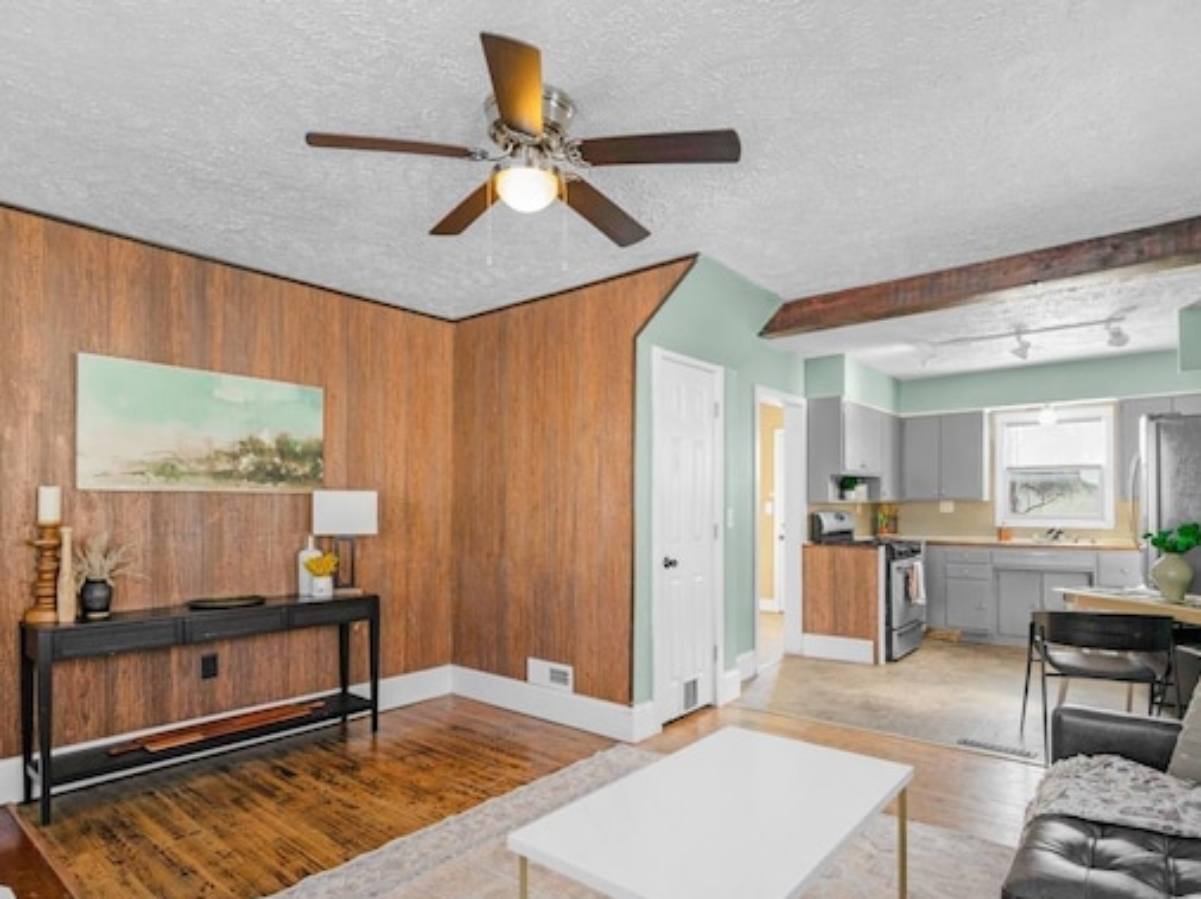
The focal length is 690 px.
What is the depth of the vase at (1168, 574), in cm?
362.9
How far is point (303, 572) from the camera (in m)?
3.971
